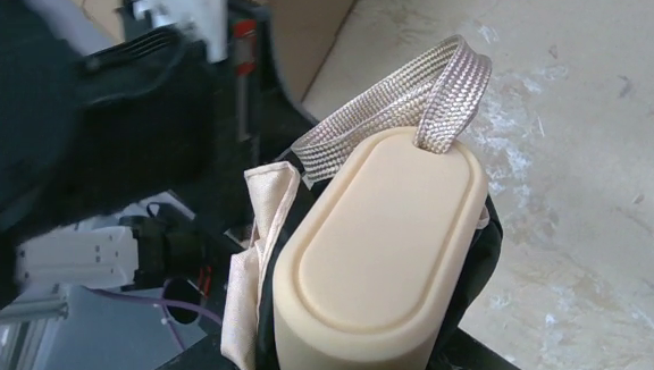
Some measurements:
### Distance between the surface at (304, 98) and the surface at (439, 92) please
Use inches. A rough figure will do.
around 20 inches

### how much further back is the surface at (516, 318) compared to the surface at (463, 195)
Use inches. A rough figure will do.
around 14 inches

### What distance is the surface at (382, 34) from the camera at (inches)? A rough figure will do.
around 22 inches

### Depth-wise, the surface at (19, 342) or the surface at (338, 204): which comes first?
the surface at (338, 204)

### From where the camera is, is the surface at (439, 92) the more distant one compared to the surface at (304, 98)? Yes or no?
no

